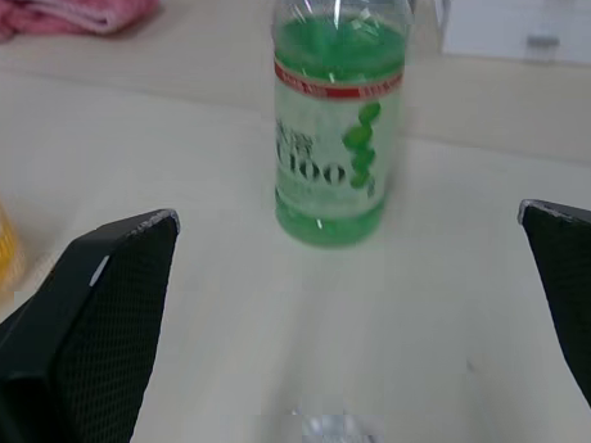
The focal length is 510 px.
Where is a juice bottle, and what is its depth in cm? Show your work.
Pixel: (341, 126)
Endpoints: (274, 62), (405, 62)
Size in the image = 405 - 274 = 131 px
True size ≈ 5.9 cm
Distance = focal length * true size / size in the image = 510 * 5.9 / 131 = 23.0 cm
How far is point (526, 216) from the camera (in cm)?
10.2
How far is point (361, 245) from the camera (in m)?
0.282
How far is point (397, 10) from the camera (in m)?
0.212
